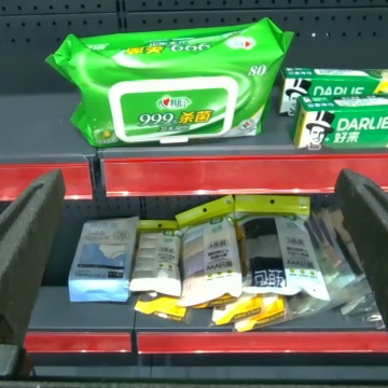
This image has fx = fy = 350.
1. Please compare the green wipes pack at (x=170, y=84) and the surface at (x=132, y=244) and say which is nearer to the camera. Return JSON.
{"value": "green wipes pack at (x=170, y=84)"}
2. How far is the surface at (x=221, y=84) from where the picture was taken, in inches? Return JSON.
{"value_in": 11.9}
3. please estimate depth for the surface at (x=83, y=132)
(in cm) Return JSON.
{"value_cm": 37.6}
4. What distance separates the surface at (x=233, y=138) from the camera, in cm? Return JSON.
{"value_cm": 36.6}
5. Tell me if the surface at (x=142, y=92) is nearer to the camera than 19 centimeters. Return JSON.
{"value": false}
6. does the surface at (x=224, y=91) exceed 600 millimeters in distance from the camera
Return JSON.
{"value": false}
